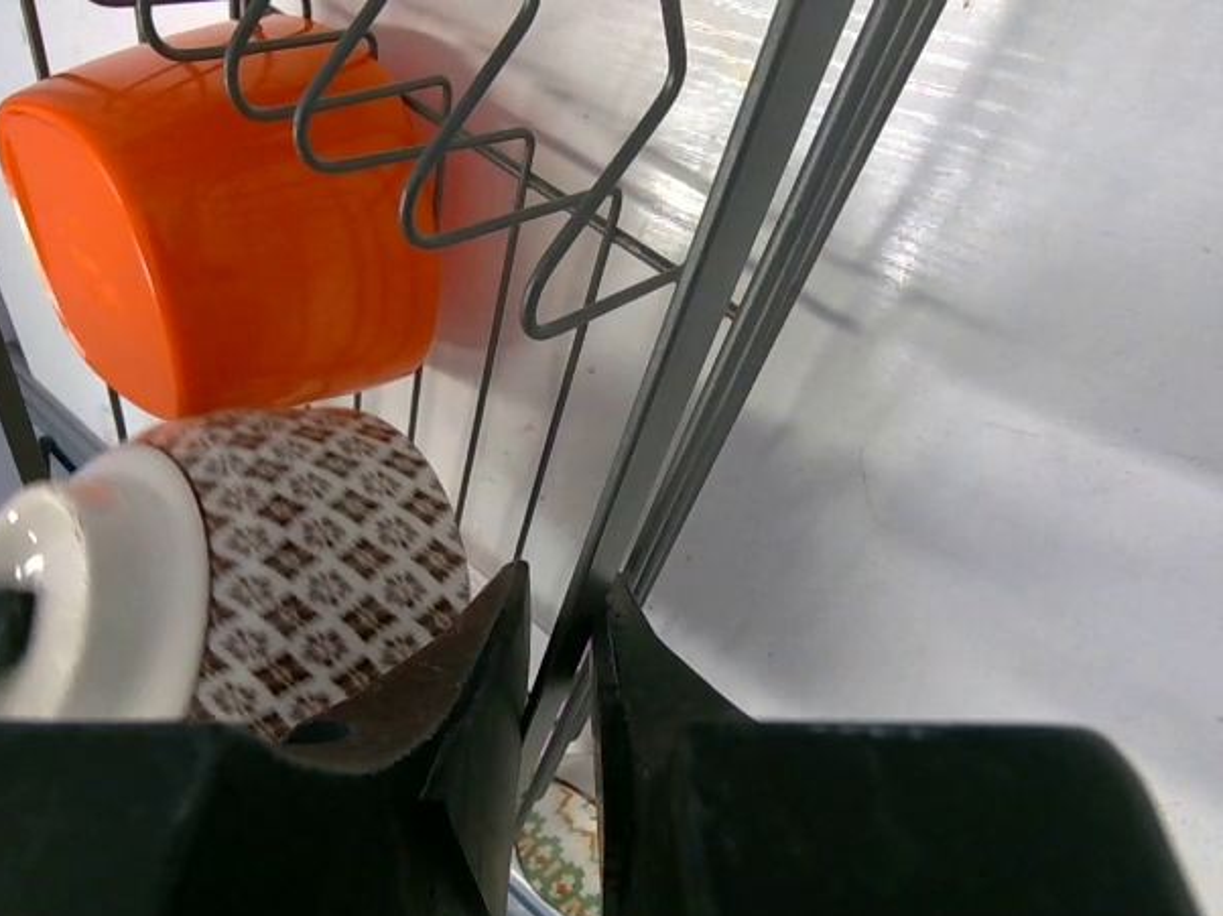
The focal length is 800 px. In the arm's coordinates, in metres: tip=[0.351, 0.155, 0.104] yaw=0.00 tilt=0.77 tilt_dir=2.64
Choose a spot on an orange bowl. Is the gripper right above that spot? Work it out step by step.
Orange bowl: pixel (222, 275)
Going straight down, the gripper lands at: (797, 418)
Offset right in the picture ≈ -0.111 m
Offset up in the picture ≈ 0.038 m
Picture right, in the arm's axes = (cos(yaw), sin(yaw)) = (cos(0.00), sin(0.00)) = (1.000, 0.000)
Picture up, in the arm's axes = (-sin(yaw), cos(yaw)) = (0.000, 1.000)
Move = offset right × picture right + offset up × picture up = -0.111 × (1.000, 0.000) + 0.038 × (0.000, 1.000) = (-0.111, 0.038) m
New position = tip + move = (0.351, 0.155) + (-0.111, 0.038) = (0.240, 0.193) m
Distance to move = √((-0.111)² + 0.038²) = 0.117 m
Lined up (within 0.02 m)? 0.117 ≥ 0.02, so no
